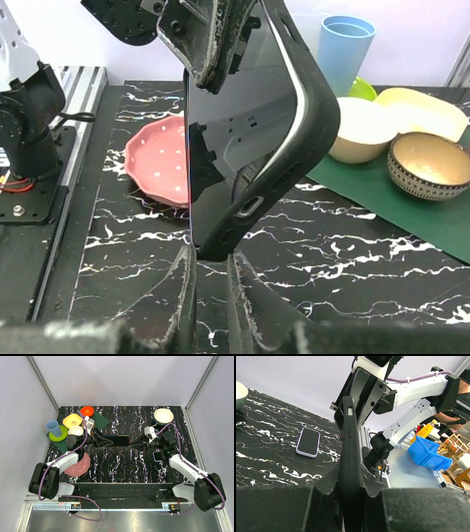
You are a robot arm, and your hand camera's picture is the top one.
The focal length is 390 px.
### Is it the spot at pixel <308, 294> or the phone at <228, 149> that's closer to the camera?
the phone at <228, 149>

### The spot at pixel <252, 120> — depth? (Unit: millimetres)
135 millimetres

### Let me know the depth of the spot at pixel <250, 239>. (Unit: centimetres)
48.1 centimetres

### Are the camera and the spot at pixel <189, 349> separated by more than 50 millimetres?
yes

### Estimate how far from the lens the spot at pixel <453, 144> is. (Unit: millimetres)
558 millimetres

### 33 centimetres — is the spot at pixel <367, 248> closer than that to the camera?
no

